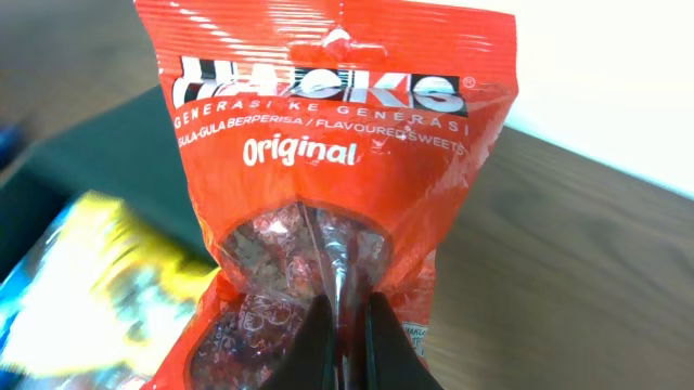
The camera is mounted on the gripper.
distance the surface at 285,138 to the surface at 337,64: 3 cm
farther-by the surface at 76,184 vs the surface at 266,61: 12 cm
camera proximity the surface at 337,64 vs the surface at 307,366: the surface at 307,366
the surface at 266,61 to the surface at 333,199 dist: 6 cm
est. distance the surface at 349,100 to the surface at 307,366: 8 cm
